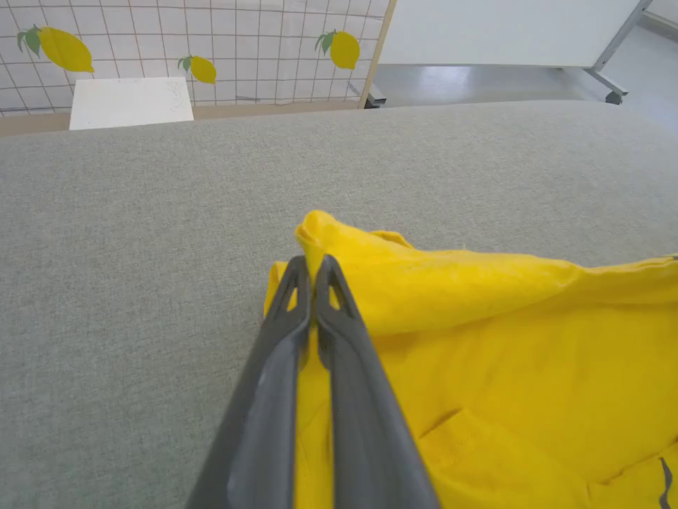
the point at 547,173 distance from viewpoint: 37.7 centimeters.
which nearer the point at 107,443 vs the point at 615,224: The point at 107,443.
the point at 463,54 observed depth: 120.3 centimeters.
the point at 69,80 range from camera: 62.6 centimeters.
depth order the point at 234,162 vs the point at 530,438 - farther: The point at 234,162.
direct distance the point at 547,173–the point at 107,443: 43.5 centimeters.
point-to-point distance the point at 69,80–the point at 615,224: 92.5 centimeters.
